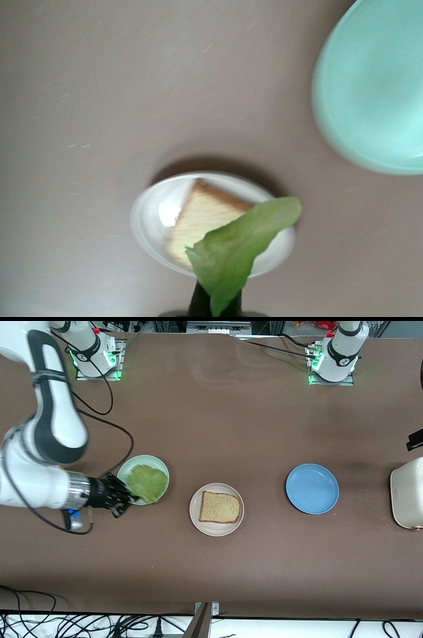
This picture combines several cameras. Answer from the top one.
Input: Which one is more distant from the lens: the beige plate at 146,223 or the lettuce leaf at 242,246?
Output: the beige plate
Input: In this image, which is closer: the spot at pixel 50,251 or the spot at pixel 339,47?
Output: The spot at pixel 339,47, I think.
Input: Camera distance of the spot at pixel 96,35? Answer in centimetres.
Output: Estimated at 34.5 centimetres.
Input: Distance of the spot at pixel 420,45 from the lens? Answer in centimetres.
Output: Roughly 28.2 centimetres.
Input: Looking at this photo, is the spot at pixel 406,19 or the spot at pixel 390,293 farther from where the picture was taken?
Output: Farther: the spot at pixel 390,293
